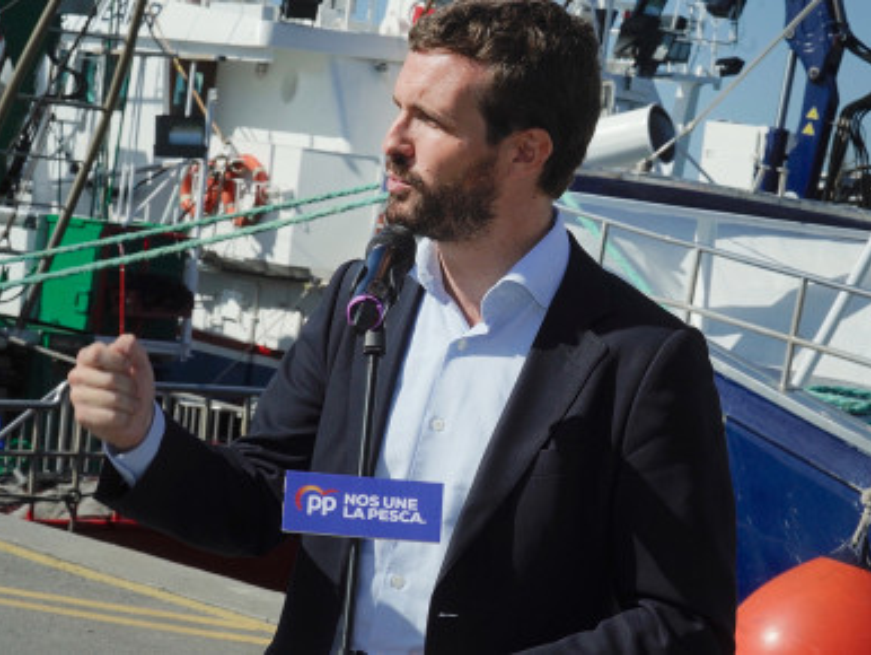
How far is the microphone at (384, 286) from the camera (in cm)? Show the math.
Opposite edges: (402, 227), (356, 331)
Actual size across the view ≈ 15.3 cm
Size in the image = √((402 - 356)² + (331 - 227)²) = 114 px
Focal length ≈ 1750 px
Depth = focal length × actual size / size in the image = 1750 × 15.3 / 114 = 234.9 cm
